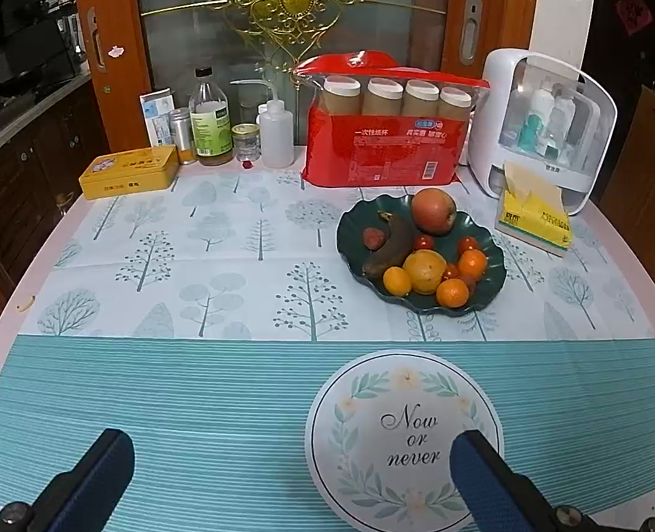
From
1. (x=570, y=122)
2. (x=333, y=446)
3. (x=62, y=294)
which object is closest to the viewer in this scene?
(x=333, y=446)

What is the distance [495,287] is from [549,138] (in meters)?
0.364

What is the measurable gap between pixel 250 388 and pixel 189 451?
0.091 meters

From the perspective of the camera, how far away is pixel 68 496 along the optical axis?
0.204ft

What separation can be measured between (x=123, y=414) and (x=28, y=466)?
0.433 ft

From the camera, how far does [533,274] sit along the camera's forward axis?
1.747 feet

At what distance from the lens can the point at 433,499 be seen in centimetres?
28.7

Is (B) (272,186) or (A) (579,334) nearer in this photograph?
(A) (579,334)

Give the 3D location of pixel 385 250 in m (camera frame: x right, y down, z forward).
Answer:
(0.073, -0.021, 0.478)

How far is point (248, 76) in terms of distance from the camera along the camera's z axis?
712 mm

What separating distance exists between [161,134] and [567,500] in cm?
89.2

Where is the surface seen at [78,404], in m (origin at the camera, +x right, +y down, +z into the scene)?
(-0.270, 0.143, 0.324)

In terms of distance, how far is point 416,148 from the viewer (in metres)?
0.619

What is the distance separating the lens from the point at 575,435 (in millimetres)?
336

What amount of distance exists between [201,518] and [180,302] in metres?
0.265

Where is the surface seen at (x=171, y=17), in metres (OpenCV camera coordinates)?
(-0.290, -0.521, 0.595)

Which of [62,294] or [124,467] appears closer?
[124,467]

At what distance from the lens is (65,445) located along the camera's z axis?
0.938ft

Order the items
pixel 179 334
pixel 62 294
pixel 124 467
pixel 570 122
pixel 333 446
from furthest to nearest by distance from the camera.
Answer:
pixel 570 122
pixel 62 294
pixel 179 334
pixel 333 446
pixel 124 467

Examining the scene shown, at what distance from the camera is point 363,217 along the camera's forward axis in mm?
569

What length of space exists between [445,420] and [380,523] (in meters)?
0.126

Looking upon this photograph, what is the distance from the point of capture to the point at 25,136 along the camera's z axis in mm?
1184

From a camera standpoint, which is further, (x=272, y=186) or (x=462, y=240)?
(x=272, y=186)
